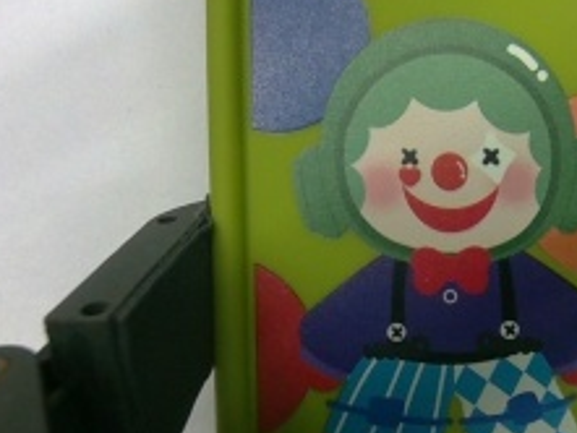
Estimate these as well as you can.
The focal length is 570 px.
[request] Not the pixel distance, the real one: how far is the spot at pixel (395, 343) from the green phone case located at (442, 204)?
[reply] It comes to 2.2 centimetres.
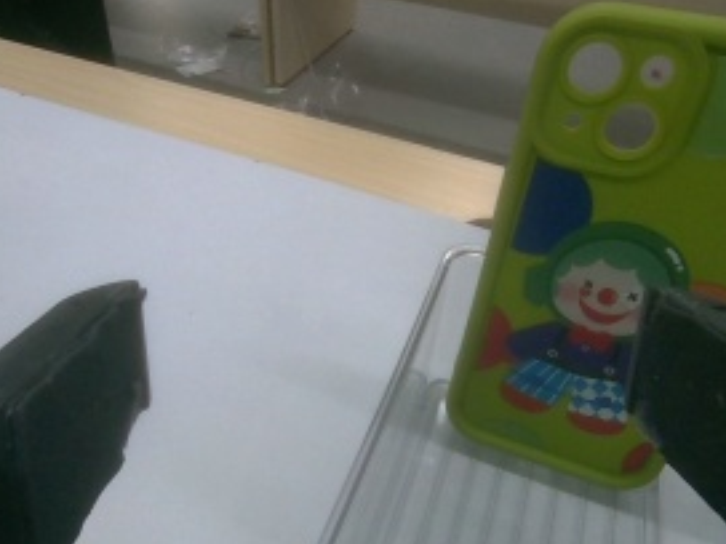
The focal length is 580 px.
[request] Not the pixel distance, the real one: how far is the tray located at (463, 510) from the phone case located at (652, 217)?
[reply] It comes to 11.9 centimetres.
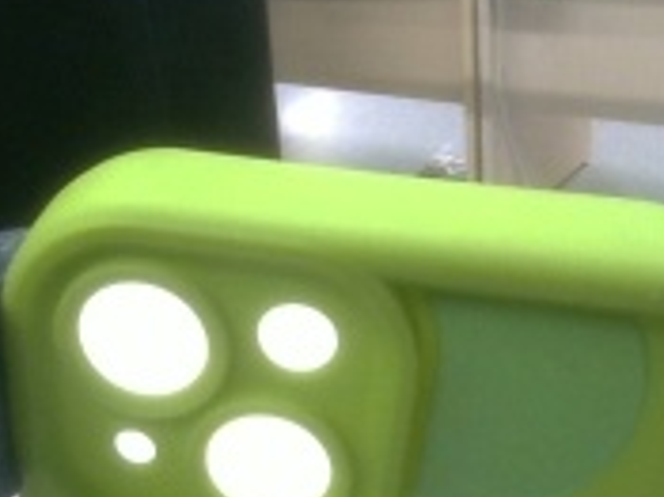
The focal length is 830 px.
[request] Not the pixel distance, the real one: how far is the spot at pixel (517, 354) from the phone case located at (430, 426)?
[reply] It comes to 1.1 centimetres.
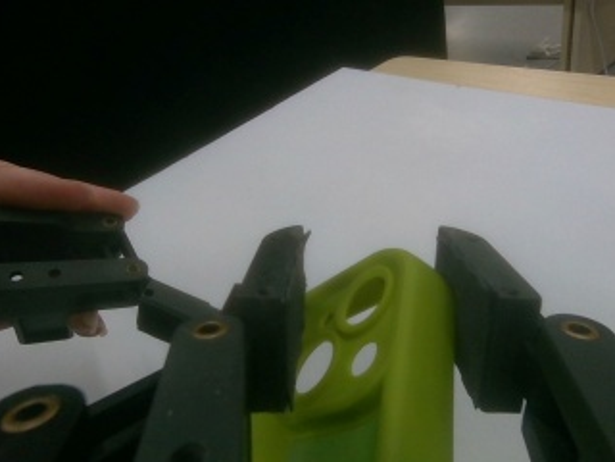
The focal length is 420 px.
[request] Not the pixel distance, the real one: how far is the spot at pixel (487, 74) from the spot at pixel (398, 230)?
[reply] It comes to 29.4 centimetres.
